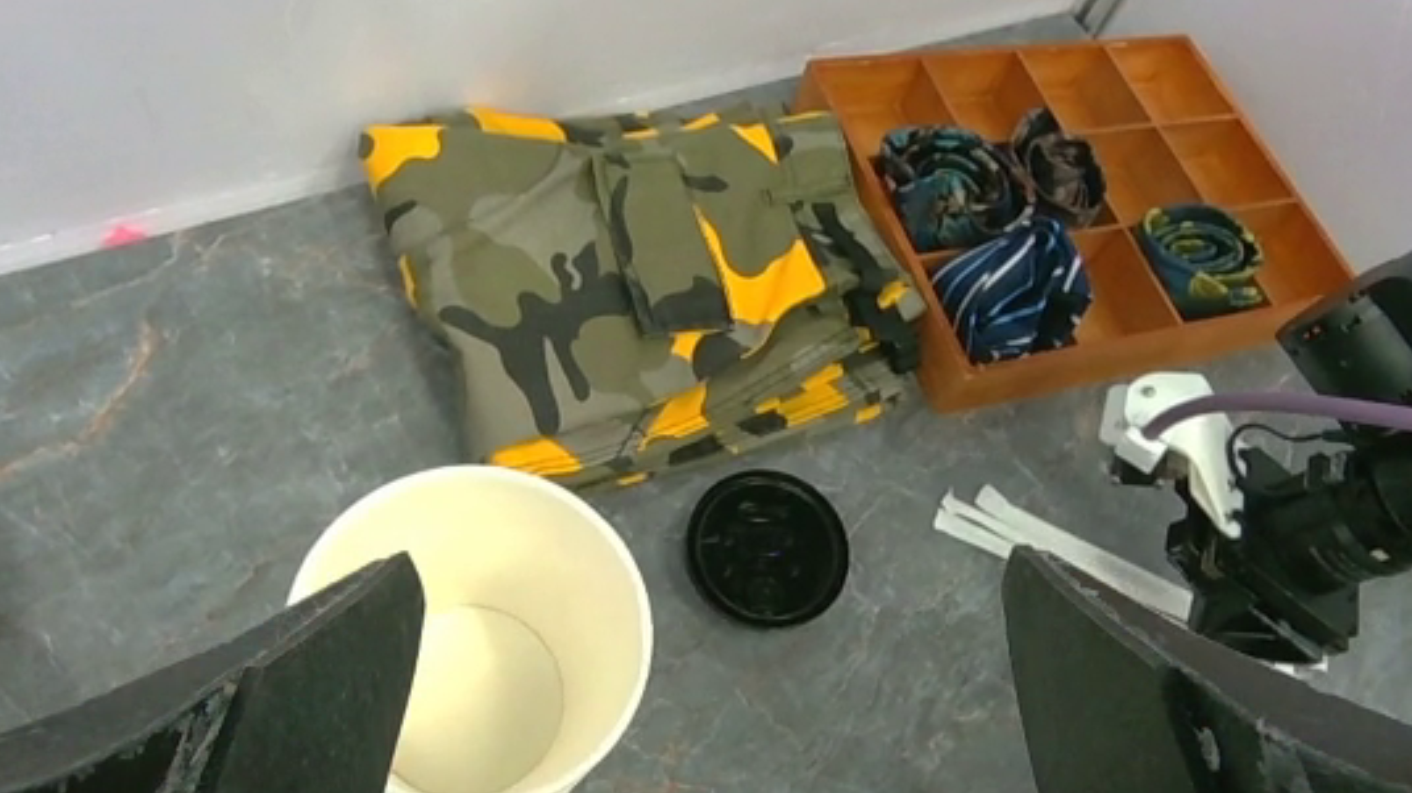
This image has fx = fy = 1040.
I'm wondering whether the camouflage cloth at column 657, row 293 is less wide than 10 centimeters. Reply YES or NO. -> NO
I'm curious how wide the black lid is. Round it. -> approx. 9 centimeters
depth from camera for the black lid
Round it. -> approx. 57 centimeters
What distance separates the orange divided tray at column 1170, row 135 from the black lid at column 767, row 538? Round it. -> approx. 47 centimeters
